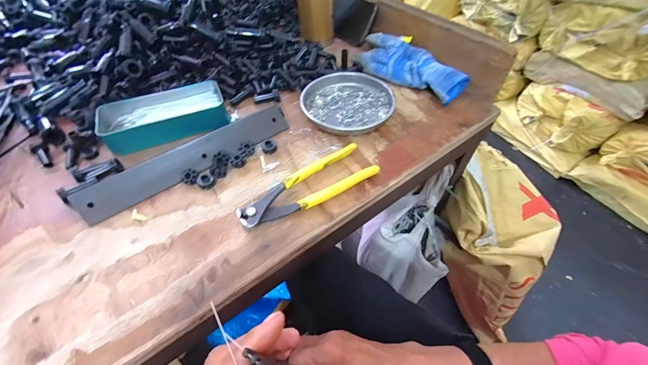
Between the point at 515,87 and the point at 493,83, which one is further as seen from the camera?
the point at 515,87

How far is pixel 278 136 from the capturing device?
393 mm

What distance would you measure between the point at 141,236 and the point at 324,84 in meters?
0.321

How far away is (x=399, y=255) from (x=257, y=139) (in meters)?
0.402

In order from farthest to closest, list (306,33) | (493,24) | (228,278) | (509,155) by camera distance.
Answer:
(509,155)
(493,24)
(306,33)
(228,278)

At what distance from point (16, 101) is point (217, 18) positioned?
322mm

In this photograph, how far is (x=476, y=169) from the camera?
1.936ft

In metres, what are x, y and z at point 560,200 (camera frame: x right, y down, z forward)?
(1.139, 0.087, 1.403)

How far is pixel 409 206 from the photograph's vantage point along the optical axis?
613 millimetres

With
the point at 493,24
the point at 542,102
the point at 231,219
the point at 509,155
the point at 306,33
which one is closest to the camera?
the point at 231,219

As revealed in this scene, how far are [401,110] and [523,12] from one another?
1139 mm

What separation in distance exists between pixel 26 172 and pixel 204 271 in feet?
0.899

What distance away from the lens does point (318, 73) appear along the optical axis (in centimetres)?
46.3

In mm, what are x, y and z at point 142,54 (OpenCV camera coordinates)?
(-276, -195, 444)

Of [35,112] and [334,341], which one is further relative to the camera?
[35,112]

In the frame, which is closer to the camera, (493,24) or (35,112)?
(35,112)

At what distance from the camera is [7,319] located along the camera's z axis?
25.3 cm

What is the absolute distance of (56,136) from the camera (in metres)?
0.382

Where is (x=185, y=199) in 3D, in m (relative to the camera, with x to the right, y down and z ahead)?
(-0.156, 0.019, 0.329)

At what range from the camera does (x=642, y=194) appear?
1.220 m

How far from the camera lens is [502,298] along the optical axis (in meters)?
0.619

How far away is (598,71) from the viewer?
1.200m

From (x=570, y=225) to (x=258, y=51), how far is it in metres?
1.525
